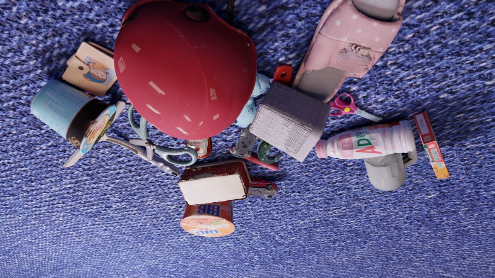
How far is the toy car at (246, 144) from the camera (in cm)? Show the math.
Opposite edges: (248, 128), (234, 156)
Physical span ≈ 7.1 cm
Span in pixels = √((248 − 234)² + (156 − 128)²) = 31 px
Focal length ≈ 350 px
Distance from the camera = focal length × physical span / span in pixels = 350 × 7.1 / 31 = 80.2 cm
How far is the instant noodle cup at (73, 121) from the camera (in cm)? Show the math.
Opposite edges: (43, 86), (104, 133)
Physical span ≈ 14.7 cm
Span in pixels = √((104 − 43)² + (133 − 86)²) = 77 px
Distance from the camera = focal length × physical span / span in pixels = 350 × 14.7 / 77 = 66.8 cm
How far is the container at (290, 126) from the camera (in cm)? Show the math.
Opposite edges: (259, 105), (320, 136)
Physical span ≈ 12.3 cm
Span in pixels = √((320 − 259)² + (136 − 105)²) = 68 px
Distance from the camera = focal length × physical span / span in pixels = 350 × 12.3 / 68 = 63.3 cm
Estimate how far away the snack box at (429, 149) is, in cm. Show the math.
Opposite edges: (419, 113), (443, 178)
Physical span ≈ 14.7 cm
Span in pixels = √((443 − 419)² + (178 − 113)²) = 69 px
Distance from the camera = focal length × physical span / span in pixels = 350 × 14.7 / 69 = 74.6 cm
